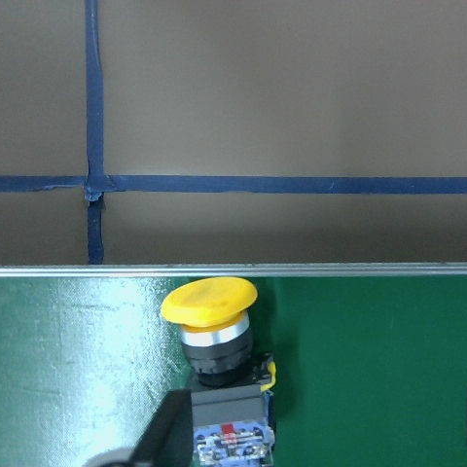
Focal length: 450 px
* **remaining gripper advance to the yellow button:** 0.04 m
* **Vertical TCP aim correction toward the yellow button (wrist cam):** up
* **sideways offset of the yellow button from fingertips:** 0.05 m left
